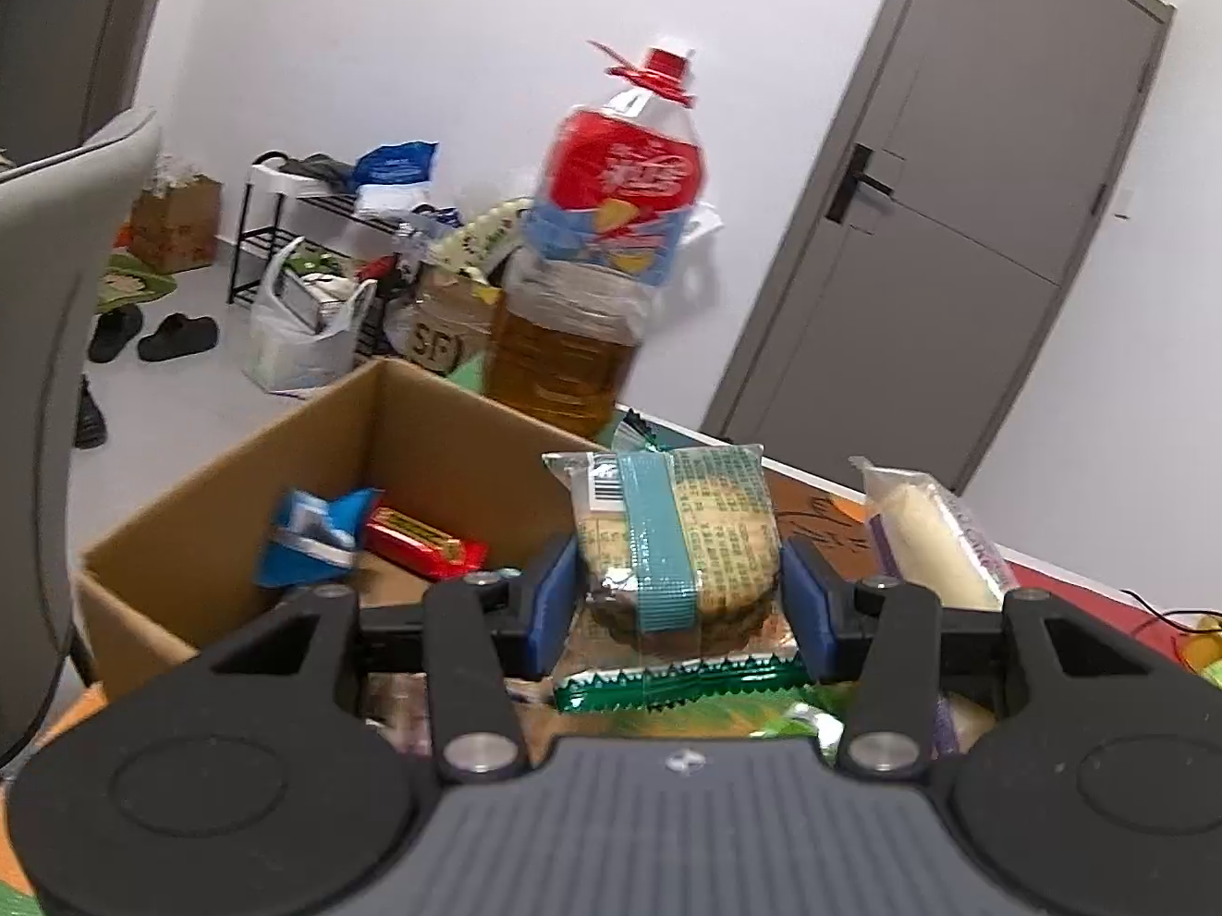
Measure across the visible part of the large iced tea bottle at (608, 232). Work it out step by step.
Actual size ≈ 10.2 cm
Opposite edges: (534, 204), (672, 257)
Size in pixels = √((672 - 534)² + (257 - 204)²) = 148 px
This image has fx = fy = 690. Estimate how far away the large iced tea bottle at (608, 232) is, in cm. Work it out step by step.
Distance = focal length × actual size / size in pixels = 690 × 10.2 / 148 = 47.6 cm
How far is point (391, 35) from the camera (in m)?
1.766
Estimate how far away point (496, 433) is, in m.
0.313
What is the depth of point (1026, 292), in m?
1.860
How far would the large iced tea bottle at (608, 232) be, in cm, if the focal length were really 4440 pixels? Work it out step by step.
Distance = focal length × actual size / size in pixels = 4440 × 10.2 / 148 = 306.0 cm
